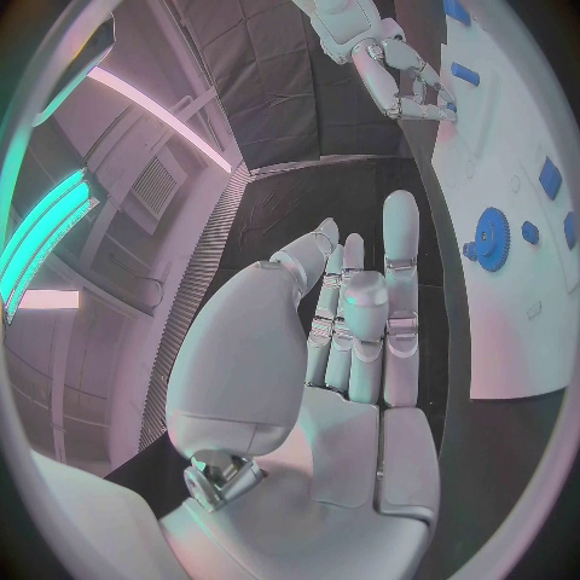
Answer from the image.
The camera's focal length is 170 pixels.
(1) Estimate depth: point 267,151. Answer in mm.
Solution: 1191
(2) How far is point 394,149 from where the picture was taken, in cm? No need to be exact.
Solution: 92
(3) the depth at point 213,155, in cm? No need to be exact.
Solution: 145
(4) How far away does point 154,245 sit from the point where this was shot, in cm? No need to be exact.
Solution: 146
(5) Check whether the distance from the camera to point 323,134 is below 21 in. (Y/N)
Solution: N
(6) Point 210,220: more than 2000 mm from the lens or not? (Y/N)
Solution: N
